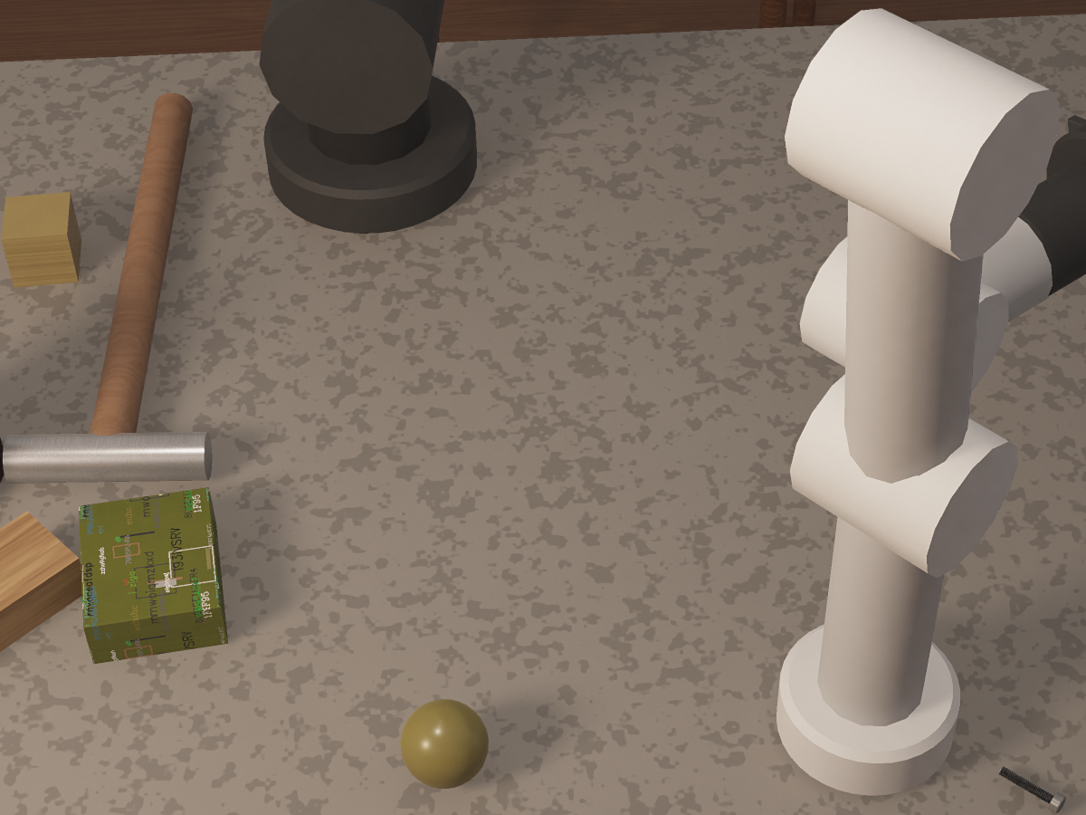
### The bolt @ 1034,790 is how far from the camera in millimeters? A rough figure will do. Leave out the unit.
1029

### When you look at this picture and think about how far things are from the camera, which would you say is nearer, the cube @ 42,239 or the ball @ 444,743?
ball

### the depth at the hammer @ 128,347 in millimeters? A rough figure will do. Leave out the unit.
1224

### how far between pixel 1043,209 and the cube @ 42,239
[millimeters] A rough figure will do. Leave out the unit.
592

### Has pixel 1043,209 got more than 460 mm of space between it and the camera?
yes

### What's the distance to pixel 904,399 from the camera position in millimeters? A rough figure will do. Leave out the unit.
850

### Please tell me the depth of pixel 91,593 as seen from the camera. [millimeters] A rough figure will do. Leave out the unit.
1091

